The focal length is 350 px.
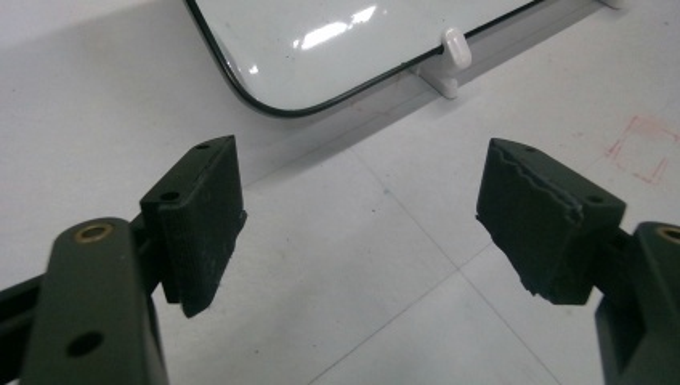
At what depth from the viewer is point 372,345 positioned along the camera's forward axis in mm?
135

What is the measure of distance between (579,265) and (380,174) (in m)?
0.110

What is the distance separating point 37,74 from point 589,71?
1.145 feet

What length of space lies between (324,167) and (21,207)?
14.8 cm

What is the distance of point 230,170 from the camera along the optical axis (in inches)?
3.77

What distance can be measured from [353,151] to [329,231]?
0.158 feet

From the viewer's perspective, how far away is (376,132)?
192 mm

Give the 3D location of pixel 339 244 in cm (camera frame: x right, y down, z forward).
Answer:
(0.0, 2.4, 15.8)

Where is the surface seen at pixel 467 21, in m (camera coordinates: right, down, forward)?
(0.071, -0.094, 0.190)

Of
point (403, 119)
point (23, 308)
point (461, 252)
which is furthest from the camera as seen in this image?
point (403, 119)

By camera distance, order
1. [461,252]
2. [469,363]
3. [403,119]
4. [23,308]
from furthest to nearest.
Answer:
[403,119] → [461,252] → [469,363] → [23,308]

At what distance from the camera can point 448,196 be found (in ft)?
0.563

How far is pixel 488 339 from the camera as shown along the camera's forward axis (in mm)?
137

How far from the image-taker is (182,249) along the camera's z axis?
2.93 inches

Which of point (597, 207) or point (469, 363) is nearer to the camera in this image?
point (597, 207)

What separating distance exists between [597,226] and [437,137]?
124mm

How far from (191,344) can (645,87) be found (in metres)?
0.288

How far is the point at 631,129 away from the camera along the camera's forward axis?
0.196m

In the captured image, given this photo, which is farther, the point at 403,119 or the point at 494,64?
the point at 494,64

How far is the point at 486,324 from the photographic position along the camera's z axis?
5.51 inches

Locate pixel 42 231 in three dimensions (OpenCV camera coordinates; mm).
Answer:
(-137, 19, 160)

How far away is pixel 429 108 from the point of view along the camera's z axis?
0.665ft
